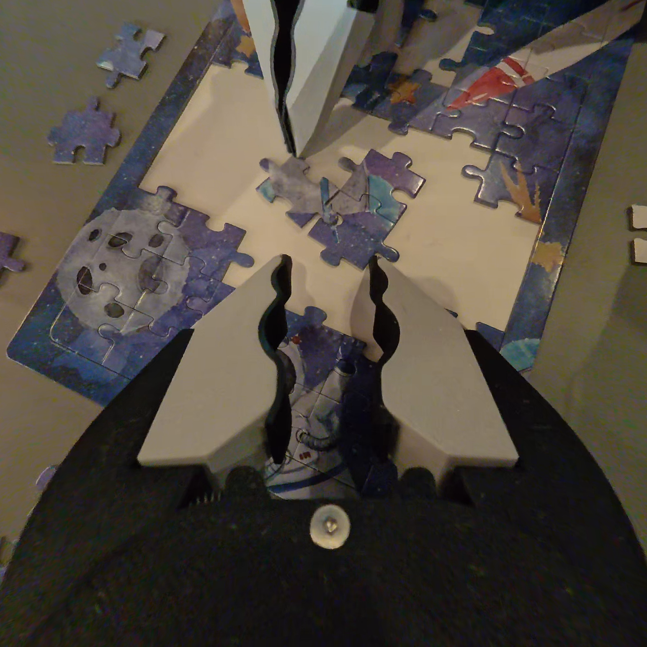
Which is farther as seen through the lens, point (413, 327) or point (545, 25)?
point (545, 25)

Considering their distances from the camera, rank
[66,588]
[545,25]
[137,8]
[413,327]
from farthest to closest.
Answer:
[137,8] → [545,25] → [413,327] → [66,588]

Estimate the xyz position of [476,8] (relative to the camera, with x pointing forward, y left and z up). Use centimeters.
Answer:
(16.5, -8.3, 17.1)

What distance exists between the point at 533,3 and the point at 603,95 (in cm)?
6.5

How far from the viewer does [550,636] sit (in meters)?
0.043

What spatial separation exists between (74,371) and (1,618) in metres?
0.129

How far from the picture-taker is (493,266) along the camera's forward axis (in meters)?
0.146

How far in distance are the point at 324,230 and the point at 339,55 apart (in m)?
0.068

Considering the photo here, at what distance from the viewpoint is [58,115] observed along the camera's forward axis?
0.178 m

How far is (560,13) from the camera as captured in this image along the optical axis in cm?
16.0

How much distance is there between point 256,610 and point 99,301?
15.7 cm

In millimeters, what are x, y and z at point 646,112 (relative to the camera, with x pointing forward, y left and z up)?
(149, -157, 103)

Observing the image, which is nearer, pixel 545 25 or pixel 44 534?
pixel 44 534

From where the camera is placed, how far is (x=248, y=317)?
100mm

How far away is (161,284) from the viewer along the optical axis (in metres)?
0.159

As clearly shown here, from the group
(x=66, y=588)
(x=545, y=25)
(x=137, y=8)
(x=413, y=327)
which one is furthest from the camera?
(x=137, y=8)

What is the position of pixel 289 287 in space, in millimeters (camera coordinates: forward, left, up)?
(130, 13, 15)

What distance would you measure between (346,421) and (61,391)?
12.6 centimetres

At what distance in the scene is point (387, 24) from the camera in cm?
13.6

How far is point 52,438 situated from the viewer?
6.06 inches

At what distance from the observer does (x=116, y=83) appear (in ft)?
0.586

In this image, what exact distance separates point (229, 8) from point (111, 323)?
0.607 ft
